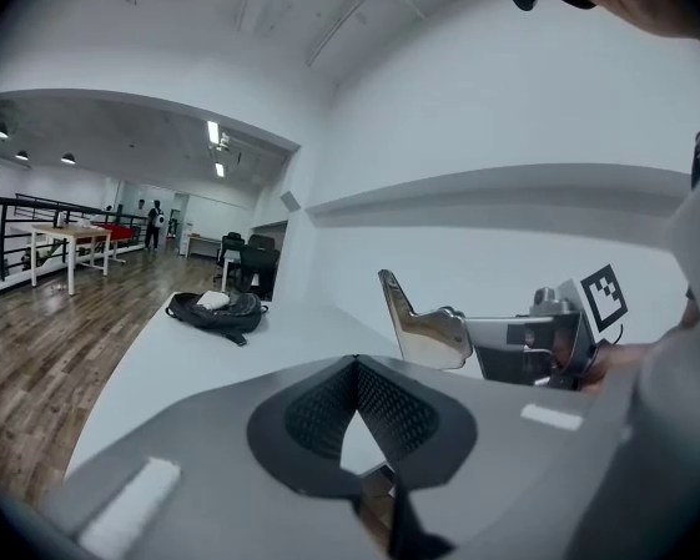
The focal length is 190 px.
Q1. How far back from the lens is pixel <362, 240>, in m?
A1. That's 1.213 metres.

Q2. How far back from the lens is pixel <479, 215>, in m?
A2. That's 0.627 metres.

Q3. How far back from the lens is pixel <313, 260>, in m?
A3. That's 1.778 metres.

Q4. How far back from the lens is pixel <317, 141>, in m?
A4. That's 1.703 metres.

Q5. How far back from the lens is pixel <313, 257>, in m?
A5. That's 1.786 metres.

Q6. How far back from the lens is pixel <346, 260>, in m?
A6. That's 1.342 metres.

